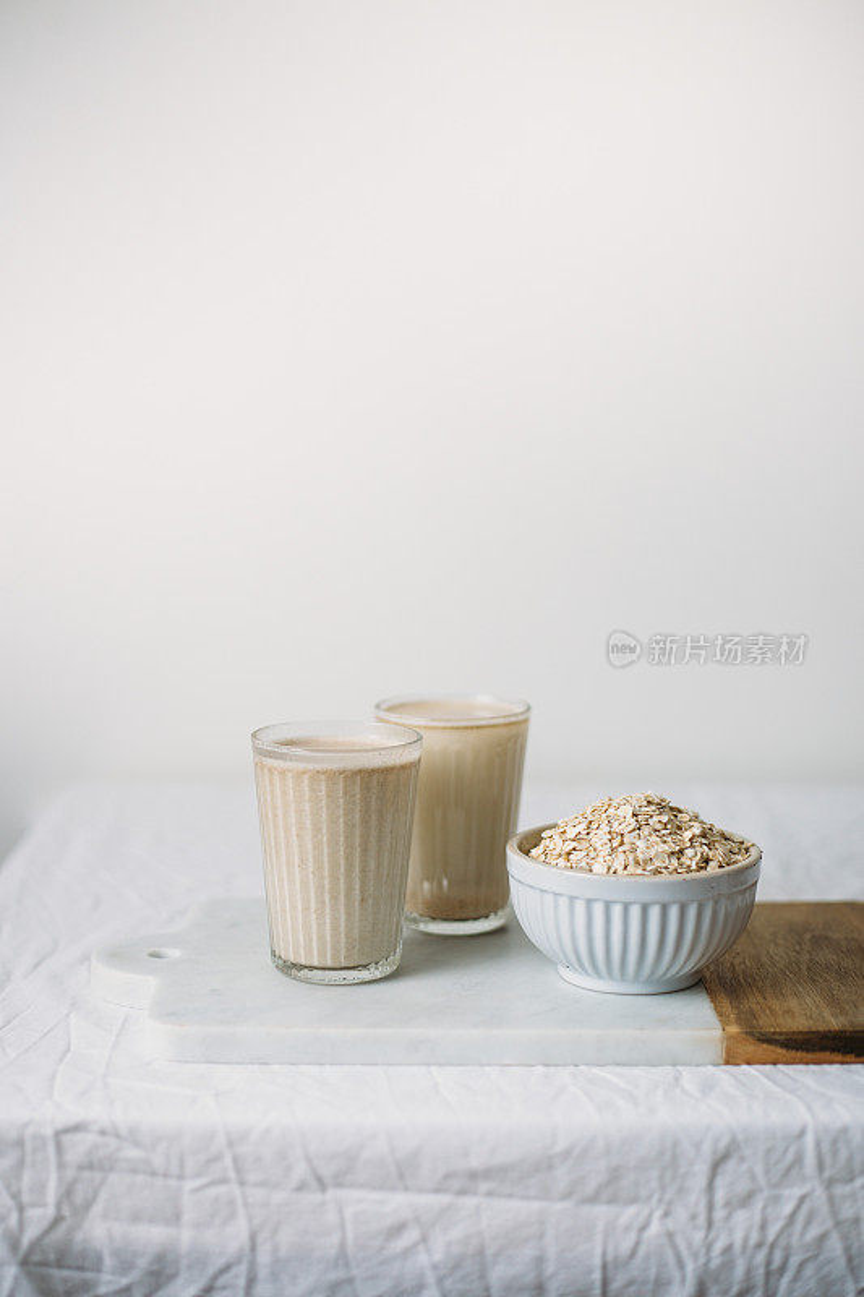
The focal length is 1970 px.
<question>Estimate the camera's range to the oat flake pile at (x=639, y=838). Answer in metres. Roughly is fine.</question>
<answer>0.96 meters</answer>
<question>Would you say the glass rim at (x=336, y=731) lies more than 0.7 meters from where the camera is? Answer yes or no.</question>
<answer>Yes</answer>
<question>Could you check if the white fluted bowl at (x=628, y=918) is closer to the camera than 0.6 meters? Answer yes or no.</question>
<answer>No</answer>
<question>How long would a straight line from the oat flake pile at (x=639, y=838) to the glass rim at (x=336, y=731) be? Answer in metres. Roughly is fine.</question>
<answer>0.17 meters</answer>
